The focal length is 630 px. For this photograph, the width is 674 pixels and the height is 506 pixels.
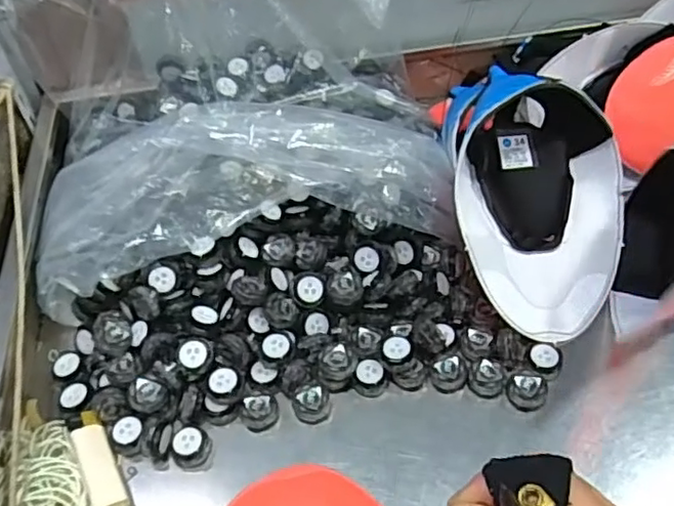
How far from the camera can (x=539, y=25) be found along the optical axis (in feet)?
2.11

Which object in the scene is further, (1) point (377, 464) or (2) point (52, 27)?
(2) point (52, 27)

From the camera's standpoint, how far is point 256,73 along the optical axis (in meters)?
0.61

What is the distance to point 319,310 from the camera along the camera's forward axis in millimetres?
494

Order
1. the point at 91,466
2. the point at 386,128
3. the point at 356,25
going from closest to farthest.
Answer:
the point at 91,466
the point at 386,128
the point at 356,25

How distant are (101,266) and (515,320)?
314 millimetres

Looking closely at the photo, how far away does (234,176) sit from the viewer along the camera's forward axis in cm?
51.8

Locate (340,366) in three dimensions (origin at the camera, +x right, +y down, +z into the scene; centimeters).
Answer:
(0.3, 8.2, 45.6)

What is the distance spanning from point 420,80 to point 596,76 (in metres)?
0.19

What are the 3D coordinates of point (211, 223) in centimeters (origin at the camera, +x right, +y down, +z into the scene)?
(-9.8, -2.3, 49.2)

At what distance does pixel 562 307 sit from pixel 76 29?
1.632 ft

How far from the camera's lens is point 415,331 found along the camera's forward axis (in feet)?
1.54

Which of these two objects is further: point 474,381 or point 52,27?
point 52,27

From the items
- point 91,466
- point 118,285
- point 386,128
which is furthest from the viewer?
point 386,128

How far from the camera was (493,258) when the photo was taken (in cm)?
48.1

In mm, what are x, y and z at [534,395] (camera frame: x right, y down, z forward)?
(140, 101, 446)

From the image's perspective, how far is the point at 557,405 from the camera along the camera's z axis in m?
0.46

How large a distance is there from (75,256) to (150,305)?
69mm

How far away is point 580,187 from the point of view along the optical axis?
517 millimetres

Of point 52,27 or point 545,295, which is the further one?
point 52,27

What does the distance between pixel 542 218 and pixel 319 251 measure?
0.599 ft

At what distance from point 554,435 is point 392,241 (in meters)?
0.19

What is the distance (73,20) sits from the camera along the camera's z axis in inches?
22.84
